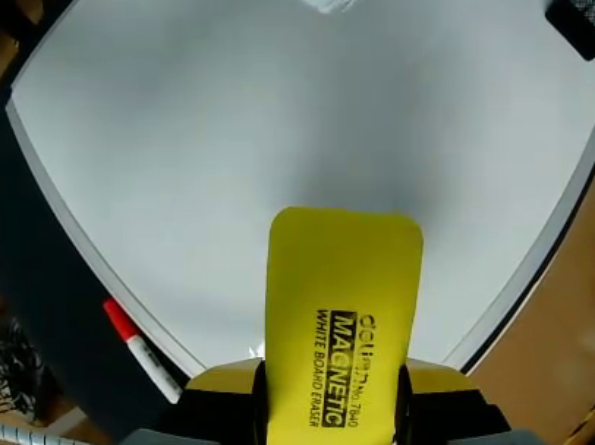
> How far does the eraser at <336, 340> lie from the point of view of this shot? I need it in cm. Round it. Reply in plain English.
The distance from the camera to the eraser at <336, 340> is 9cm.
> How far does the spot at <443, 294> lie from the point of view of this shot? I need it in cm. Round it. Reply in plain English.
The distance from the camera to the spot at <443, 294> is 20cm.
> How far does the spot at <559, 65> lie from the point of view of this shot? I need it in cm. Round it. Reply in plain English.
The distance from the camera to the spot at <559, 65> is 19cm.
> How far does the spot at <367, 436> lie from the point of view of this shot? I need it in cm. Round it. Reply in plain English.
The distance from the camera to the spot at <367, 436> is 9cm.
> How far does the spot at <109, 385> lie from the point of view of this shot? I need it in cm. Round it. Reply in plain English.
The distance from the camera to the spot at <109, 385> is 22cm.
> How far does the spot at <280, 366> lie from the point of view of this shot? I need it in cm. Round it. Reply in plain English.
The distance from the camera to the spot at <280, 366> is 9cm.
